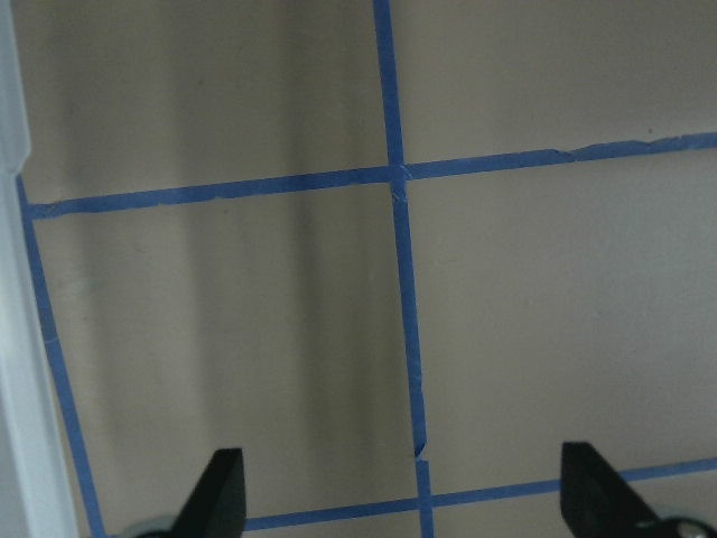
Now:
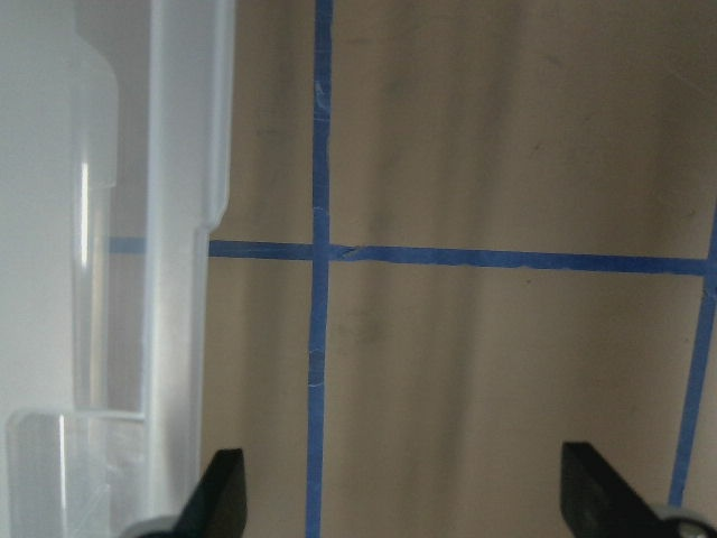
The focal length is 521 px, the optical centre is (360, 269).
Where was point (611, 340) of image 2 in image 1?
[317, 255]
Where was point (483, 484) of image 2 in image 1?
[232, 410]
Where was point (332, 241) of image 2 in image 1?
[30, 201]
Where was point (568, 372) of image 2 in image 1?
[285, 292]
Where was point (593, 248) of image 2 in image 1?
[278, 170]
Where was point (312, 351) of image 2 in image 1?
[39, 309]
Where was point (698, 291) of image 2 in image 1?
[388, 197]
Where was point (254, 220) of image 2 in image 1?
out of view
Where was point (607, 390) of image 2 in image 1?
[326, 303]
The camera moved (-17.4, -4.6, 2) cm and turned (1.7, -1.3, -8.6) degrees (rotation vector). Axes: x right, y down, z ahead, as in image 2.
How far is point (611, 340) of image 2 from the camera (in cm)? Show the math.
In image 1: (317, 255)
Lens distortion: small
Without the rotation = (317, 255) rotated by (-1.7, 1.3, 8.6) degrees = (330, 265)
Disparity in x = 330 - 611 = -281 px
Pixels from centre = 330 - 360 = -30 px
Depth = (focal length * move right - pixels from centre * move ahead) / disparity = (521 * (-17.4) - (-30) * 2) / (-281) = (-9065.4 - (-60)) / (-281) = -9005.4 / (-281) = 32.0 cm
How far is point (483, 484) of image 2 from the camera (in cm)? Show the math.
In image 1: (232, 410)
Lens distortion: small
Without the rotation = (232, 410) rotated by (-1.7, 1.3, 8.6) degrees = (223, 406)
Disparity in x = 223 - 483 = -260 px
Pixels from centre = 223 - 360 = -137 px
Depth = (focal length * move right - pixels from centre * move ahead) / disparity = (521 * (-17.4) - (-137) * 2) / (-260) = (-9065.4 - (-274)) / (-260) = -8791.4 / (-260) = 33.8 cm
